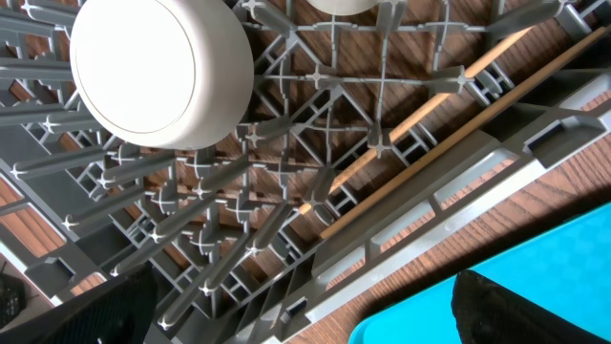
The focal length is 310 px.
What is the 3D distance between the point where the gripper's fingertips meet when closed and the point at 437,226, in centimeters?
10.3

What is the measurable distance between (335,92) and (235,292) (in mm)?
225

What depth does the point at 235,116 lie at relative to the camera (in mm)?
219

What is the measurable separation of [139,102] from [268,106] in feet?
0.324

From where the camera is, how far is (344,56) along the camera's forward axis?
0.246 m

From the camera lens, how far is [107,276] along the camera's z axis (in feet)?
0.924

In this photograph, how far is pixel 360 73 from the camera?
0.810 feet

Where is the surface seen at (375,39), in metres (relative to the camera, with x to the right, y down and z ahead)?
(0.053, -0.102, 0.237)

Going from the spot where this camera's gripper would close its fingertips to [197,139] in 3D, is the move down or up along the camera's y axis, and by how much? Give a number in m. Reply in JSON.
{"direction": "up", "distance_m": 0.056}

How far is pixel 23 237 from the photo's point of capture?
262 millimetres

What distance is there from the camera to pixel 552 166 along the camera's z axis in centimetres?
14.9

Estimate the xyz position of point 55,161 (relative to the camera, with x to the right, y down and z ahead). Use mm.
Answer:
(-202, -8, 246)

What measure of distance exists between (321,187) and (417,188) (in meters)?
0.071

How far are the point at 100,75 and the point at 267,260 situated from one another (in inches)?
8.34

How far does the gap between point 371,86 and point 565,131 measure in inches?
5.02

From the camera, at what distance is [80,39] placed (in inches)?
7.27

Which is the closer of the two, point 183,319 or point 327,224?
point 327,224

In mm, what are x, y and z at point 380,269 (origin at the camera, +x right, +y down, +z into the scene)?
(43, 57, 182)

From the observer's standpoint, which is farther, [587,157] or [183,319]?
[183,319]

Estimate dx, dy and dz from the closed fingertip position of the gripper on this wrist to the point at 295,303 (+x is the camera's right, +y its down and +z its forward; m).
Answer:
(-0.007, 0.062, 0.132)

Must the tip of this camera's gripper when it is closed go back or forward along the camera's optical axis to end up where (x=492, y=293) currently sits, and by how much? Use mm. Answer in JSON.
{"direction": "back", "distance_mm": 18}

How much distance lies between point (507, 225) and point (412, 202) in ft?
0.352

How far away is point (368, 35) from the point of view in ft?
0.781

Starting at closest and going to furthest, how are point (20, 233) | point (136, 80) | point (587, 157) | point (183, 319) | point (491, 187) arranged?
point (491, 187)
point (136, 80)
point (587, 157)
point (20, 233)
point (183, 319)

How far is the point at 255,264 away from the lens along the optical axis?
1.039ft

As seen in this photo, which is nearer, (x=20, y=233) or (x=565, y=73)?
(x=565, y=73)

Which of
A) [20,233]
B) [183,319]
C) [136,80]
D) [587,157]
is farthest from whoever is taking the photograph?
[183,319]
